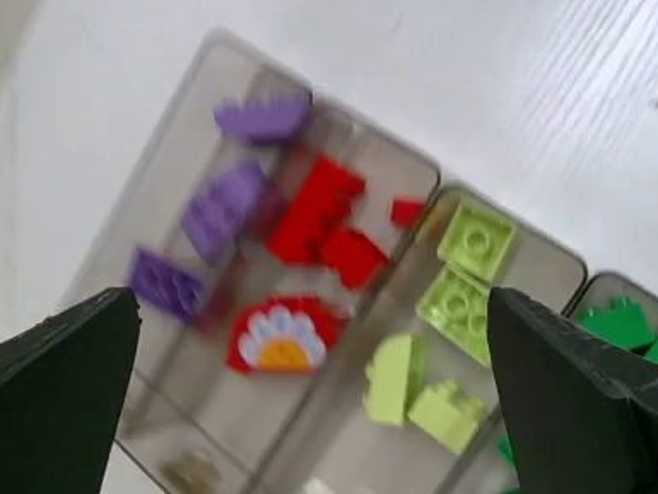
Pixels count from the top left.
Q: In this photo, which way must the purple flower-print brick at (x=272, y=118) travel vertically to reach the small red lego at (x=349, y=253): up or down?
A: down
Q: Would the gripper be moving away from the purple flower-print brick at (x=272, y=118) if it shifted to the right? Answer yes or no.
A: yes
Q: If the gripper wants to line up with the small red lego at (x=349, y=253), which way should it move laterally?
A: right
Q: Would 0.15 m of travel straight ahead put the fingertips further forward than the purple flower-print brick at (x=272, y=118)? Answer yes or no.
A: no
